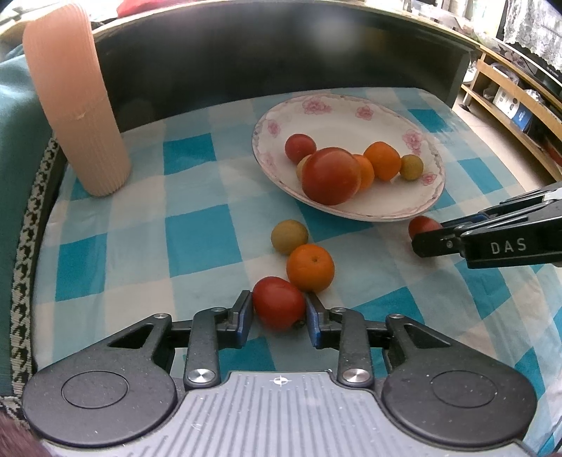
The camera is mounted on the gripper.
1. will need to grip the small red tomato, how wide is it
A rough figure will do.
3 centimetres.
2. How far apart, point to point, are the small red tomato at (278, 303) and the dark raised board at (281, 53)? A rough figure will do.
28 centimetres.
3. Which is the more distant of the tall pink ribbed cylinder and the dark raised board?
The dark raised board.
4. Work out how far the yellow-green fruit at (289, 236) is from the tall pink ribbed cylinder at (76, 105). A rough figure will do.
19 centimetres.
